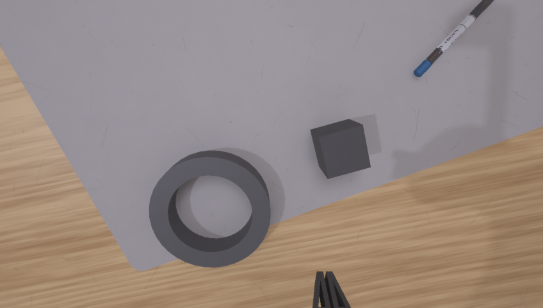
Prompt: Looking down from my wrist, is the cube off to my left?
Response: Nope.

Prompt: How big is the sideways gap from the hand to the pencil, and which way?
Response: 0.134 meters to the right, more or less.

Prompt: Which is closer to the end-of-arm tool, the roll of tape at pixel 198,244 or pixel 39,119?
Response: It's the roll of tape.

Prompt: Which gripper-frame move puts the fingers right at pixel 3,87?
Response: It's 0.254 meters to the left, 0.038 meters up and 0.162 meters forward.

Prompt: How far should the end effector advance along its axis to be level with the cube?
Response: Approximately 0.119 meters.

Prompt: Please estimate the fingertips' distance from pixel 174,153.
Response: Roughly 0.187 meters.

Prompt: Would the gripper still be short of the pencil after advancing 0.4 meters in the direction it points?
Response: Nope.

